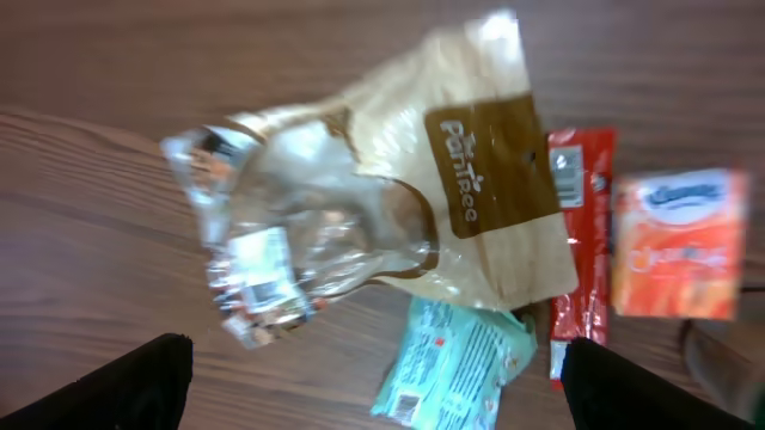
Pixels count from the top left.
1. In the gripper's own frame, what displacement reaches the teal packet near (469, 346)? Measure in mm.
right 52 millimeters / down 94 millimeters / forward 102 millimeters
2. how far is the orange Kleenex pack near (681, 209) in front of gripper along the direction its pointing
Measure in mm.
about 97 millimeters
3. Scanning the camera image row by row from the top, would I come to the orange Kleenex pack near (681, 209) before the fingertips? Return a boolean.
true
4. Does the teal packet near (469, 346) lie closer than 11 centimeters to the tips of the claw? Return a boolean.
false
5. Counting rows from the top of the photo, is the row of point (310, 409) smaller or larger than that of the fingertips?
larger
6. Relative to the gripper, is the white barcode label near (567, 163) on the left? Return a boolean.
false
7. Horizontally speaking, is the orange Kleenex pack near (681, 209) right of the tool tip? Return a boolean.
true
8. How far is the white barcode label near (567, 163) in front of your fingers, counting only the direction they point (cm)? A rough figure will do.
about 13 centimeters
